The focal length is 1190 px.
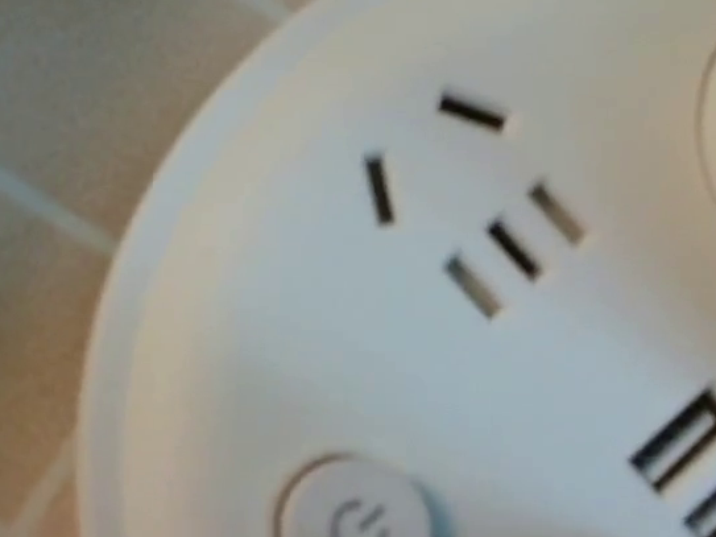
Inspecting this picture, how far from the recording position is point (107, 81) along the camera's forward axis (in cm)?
15.3

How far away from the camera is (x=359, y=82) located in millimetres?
129

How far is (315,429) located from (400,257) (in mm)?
20

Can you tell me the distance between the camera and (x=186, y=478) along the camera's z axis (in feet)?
0.393

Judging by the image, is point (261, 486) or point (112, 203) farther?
point (112, 203)

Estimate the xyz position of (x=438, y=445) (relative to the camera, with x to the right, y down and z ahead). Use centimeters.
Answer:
(0.8, 1.8, 12.5)

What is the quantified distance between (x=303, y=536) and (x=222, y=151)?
0.136ft

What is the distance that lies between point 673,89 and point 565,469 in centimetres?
4.3

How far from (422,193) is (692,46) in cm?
3.4

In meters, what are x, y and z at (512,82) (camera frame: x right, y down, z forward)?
(0.016, -0.020, 0.133)

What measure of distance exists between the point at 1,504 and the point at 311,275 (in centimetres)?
5.2

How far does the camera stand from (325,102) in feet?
0.421

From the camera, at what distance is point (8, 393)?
0.145 meters

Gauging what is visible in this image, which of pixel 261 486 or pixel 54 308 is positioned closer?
pixel 261 486

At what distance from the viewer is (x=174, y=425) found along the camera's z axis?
0.120 meters

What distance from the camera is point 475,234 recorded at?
12.9cm

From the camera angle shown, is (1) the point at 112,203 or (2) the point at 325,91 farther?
(1) the point at 112,203

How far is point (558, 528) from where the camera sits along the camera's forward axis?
0.416ft

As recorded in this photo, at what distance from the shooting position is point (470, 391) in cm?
12.7

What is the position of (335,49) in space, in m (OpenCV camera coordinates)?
(-0.003, -0.023, 0.131)

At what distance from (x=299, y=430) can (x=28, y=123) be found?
57 mm
